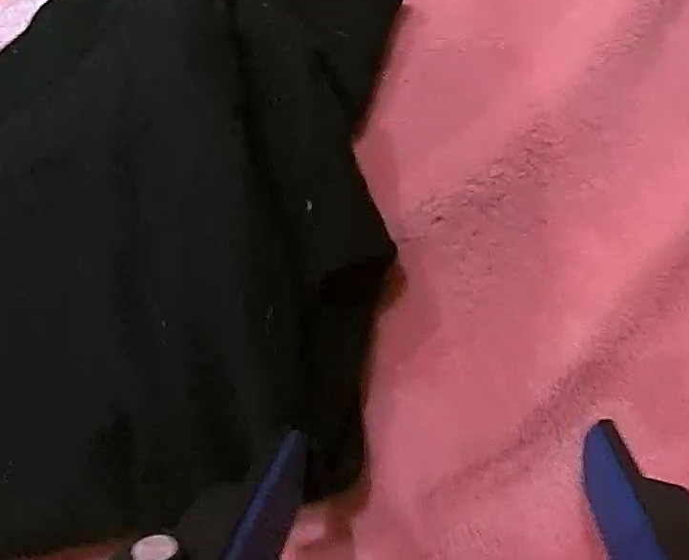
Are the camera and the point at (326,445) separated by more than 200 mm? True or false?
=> false
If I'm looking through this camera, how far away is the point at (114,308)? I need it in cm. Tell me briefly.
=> The distance from the camera to the point at (114,308) is 15.1 cm.
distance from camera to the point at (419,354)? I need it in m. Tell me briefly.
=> In camera coordinates, the point at (419,354) has a depth of 0.142 m.
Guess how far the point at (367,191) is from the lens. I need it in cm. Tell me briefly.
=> The z-distance from the camera to the point at (367,191) is 15.9 cm.
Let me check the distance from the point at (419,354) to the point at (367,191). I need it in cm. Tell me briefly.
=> From the point at (419,354) to the point at (367,191) it is 4.7 cm.
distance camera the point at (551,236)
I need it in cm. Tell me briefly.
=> Along the camera's viewing axis, the point at (551,236) is 14.3 cm out.
